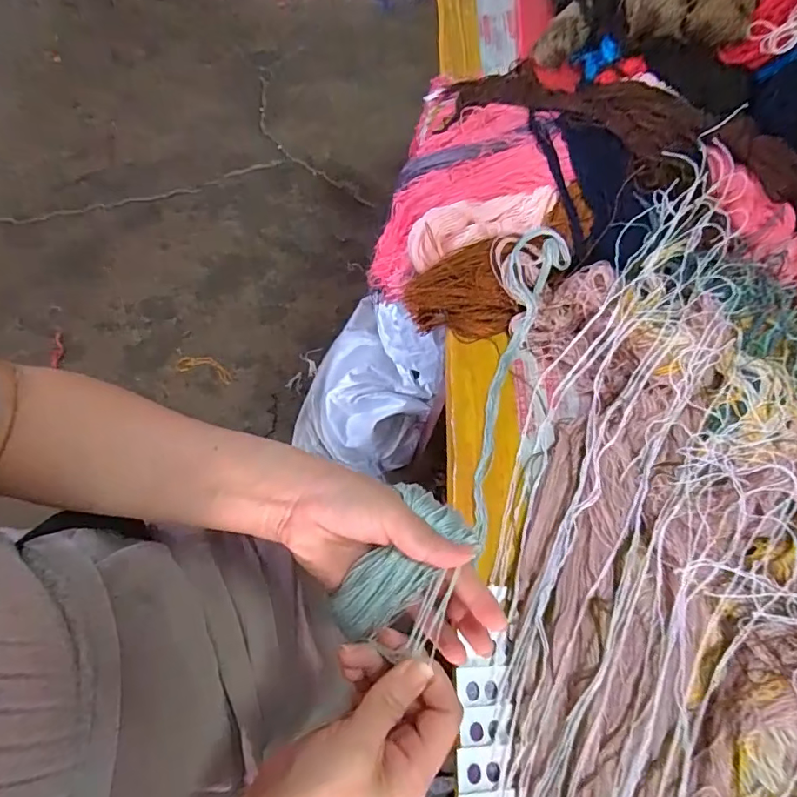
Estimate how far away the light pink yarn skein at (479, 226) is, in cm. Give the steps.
Opposite edges: (406, 250), (557, 192)
Physical size: about 16.6 cm
Apparent size = sqrt((557 - 406)^2 + (250 - 192)^2) = 162 px
Focal length: about 520 px
Distance from the camera = focal length * physical size / apparent size = 520 * 16.6 / 162 = 53.3 cm
